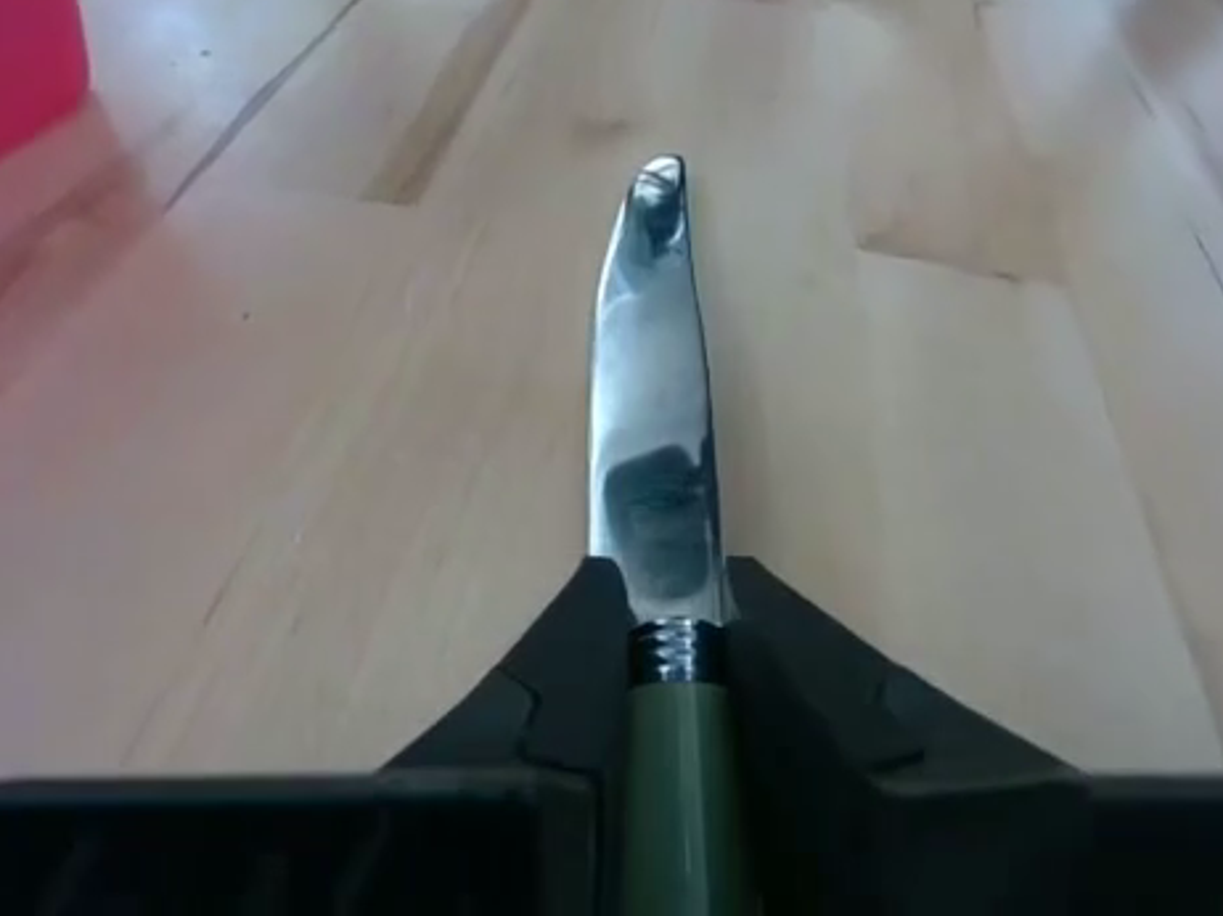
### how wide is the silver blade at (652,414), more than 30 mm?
no

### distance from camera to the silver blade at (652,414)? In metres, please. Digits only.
0.104

